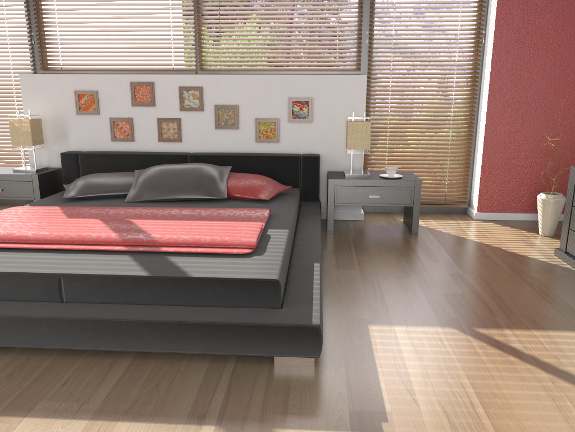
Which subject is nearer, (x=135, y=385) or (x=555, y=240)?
(x=135, y=385)

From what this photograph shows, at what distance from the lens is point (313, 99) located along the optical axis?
4.08 meters

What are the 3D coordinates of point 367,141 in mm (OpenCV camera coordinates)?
(616, -573, 3835)

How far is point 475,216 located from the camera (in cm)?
430

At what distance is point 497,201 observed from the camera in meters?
4.28

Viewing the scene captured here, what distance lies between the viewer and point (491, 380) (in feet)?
6.14

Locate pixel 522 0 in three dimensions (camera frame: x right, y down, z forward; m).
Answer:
(1.84, -1.68, 3.90)

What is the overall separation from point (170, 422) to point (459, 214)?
11.6 feet

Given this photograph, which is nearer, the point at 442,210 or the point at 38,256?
the point at 38,256

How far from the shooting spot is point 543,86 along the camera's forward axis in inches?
159

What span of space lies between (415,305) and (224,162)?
2114 mm

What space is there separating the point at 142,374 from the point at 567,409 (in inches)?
60.0

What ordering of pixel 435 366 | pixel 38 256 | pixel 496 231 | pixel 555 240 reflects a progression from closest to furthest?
pixel 435 366 → pixel 38 256 → pixel 555 240 → pixel 496 231

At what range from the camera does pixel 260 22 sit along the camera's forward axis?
4.22 metres

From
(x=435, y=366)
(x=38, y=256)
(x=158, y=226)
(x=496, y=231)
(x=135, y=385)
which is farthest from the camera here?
(x=496, y=231)

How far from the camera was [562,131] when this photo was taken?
4111 millimetres

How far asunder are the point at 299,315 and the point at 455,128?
2.97m

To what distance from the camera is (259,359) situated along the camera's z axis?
2011 mm

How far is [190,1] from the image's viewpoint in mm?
4282

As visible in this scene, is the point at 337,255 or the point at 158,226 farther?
the point at 337,255

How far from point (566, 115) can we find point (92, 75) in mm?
3929

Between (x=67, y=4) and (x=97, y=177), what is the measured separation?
175 cm

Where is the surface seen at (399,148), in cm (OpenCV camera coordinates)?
(99, -60, 439)
